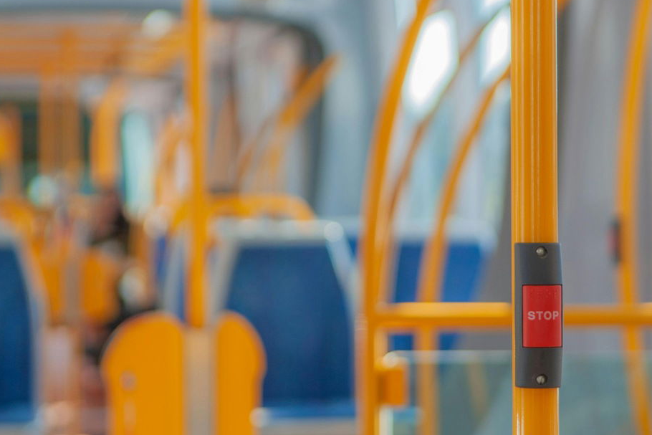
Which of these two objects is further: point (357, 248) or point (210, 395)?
point (357, 248)

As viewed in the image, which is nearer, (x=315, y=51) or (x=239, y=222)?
(x=239, y=222)

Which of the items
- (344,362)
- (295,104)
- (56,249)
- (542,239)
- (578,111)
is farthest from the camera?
(56,249)

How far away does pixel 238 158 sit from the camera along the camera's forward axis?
14.9 meters

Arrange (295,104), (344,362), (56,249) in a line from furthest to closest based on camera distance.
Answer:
1. (56,249)
2. (295,104)
3. (344,362)

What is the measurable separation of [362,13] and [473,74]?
6.69ft

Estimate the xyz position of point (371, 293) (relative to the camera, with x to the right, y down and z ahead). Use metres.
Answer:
(0.07, 0.12, 3.51)

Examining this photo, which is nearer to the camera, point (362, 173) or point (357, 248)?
point (357, 248)

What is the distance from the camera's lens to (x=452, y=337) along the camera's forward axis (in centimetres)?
781

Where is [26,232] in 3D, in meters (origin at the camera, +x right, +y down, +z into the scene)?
(-1.43, 0.07, 10.47)

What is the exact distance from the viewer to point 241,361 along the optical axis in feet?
13.3

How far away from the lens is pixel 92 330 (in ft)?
44.6

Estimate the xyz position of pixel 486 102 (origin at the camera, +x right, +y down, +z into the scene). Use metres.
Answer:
(0.35, -0.25, 4.78)

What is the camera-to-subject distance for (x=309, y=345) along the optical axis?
6687mm

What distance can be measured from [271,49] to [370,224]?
33.8 ft

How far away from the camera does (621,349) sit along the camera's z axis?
5.57 metres

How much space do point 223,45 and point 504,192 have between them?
12253 mm

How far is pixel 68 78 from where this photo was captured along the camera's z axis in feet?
36.8

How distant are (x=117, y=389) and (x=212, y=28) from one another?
11.4 meters

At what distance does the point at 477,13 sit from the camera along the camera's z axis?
10.8 m

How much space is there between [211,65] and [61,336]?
108 inches

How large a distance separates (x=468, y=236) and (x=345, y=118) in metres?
4.35

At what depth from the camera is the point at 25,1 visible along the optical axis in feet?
40.0
